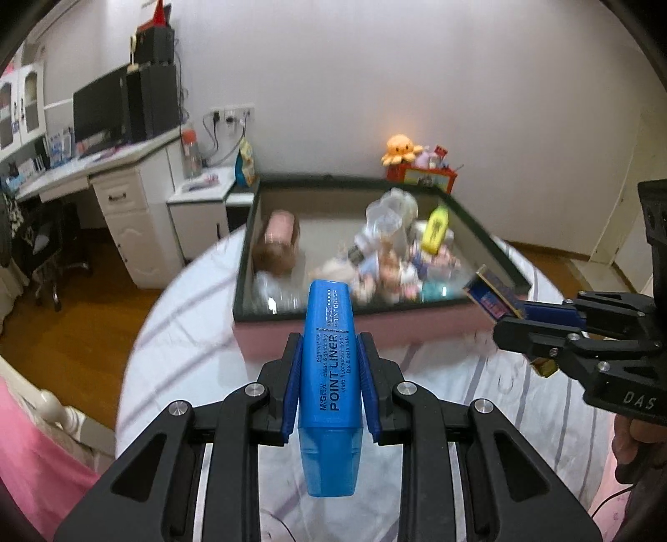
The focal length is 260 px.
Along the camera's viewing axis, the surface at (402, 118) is 1131 millimetres out.
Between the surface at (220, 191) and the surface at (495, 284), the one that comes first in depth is the surface at (495, 284).
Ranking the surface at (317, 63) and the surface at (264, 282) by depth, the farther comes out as the surface at (317, 63).
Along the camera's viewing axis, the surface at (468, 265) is 303 millimetres out.
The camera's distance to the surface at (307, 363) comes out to 101 millimetres.
